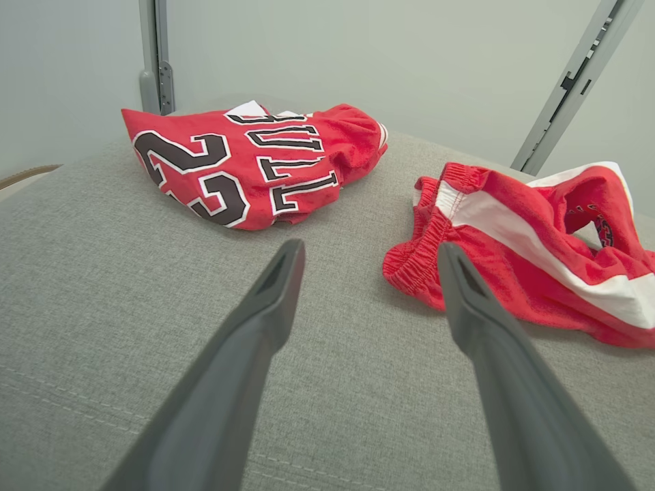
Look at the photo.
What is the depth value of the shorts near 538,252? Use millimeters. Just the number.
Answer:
218
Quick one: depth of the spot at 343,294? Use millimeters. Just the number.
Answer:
237
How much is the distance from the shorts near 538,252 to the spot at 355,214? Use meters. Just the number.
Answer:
0.150
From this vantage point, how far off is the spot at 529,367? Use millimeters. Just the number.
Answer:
62
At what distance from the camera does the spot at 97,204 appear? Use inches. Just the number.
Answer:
10.6
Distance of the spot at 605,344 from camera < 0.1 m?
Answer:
no
